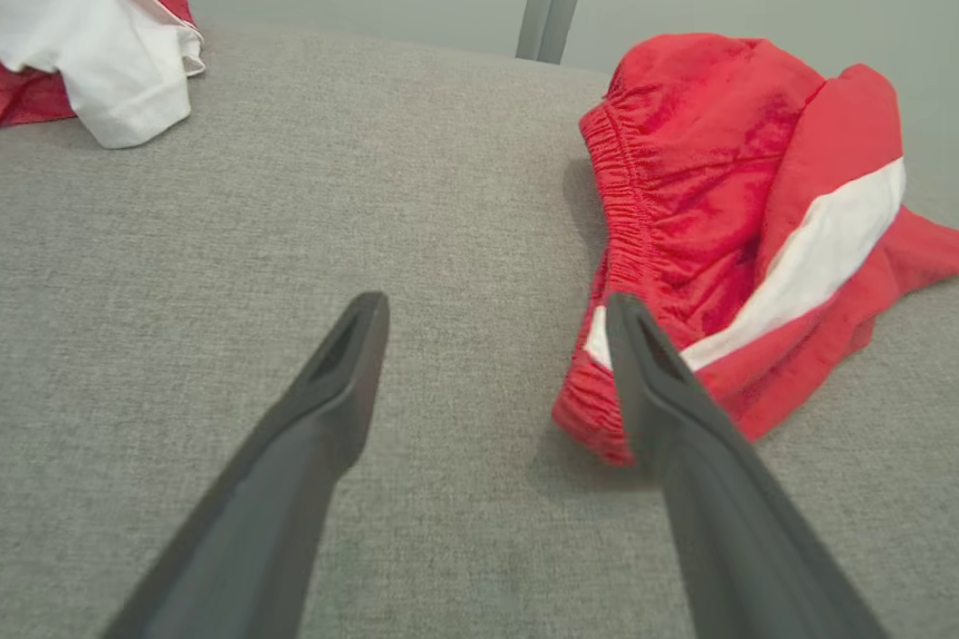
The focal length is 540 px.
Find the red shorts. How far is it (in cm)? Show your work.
Pixel: (735, 232)
Edge pixels: (601, 99), (824, 380)
Span in the image = sqrt((824 - 601)**2 + (380 - 99)**2) = 359 px
Real span ~ 14.9 cm
Distance = focal length * real span / span in the image = 540 * 14.9 / 359 = 22.4 cm
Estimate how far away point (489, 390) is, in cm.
18.5
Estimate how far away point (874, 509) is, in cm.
18.2
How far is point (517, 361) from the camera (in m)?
0.195
